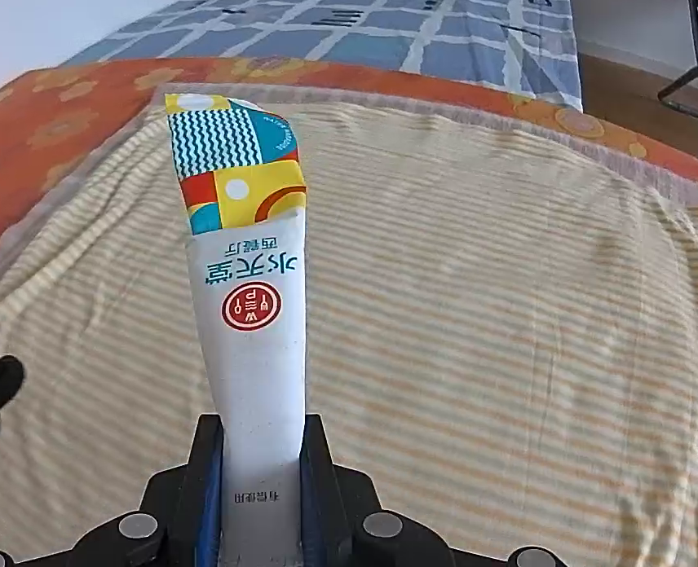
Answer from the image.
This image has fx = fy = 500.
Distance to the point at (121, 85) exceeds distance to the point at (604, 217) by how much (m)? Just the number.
0.26
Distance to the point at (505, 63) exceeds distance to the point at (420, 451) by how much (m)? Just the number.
0.42
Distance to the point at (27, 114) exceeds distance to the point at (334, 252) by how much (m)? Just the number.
0.27
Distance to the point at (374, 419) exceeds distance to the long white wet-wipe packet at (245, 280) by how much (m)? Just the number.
0.14
